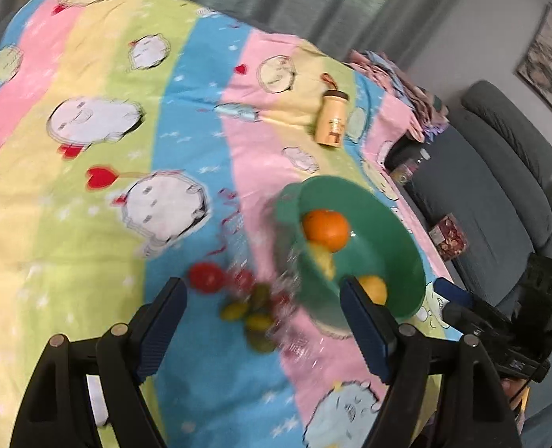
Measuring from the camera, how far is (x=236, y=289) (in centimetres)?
21.6

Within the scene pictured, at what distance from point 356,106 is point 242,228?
1.772 feet

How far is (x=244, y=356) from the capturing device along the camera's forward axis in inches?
7.69

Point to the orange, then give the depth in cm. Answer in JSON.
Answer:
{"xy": [325, 229], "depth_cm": 28.9}

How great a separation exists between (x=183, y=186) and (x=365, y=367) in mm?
315

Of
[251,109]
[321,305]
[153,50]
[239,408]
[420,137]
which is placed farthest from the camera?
[420,137]

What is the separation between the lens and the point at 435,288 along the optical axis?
21.7 cm

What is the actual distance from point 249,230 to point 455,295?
25.8 centimetres

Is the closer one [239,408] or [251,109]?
[239,408]

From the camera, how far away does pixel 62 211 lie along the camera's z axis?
178mm

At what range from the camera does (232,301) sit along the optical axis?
0.216 m

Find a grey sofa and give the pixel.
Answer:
(502, 180)

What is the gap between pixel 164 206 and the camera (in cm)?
25.2

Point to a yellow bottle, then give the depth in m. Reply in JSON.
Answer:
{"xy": [331, 123], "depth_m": 0.522}

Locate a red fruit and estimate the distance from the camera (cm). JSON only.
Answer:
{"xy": [207, 276], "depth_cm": 20.9}

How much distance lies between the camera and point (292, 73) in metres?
0.478

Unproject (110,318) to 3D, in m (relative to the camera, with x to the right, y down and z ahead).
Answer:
(-0.138, 0.082, 0.157)

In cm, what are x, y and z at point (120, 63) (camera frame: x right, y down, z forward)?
(-29.2, -30.2, 31.0)

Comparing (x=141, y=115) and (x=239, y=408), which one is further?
(x=141, y=115)

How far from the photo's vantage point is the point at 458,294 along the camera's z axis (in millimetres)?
202

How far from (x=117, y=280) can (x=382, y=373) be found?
21.2 centimetres
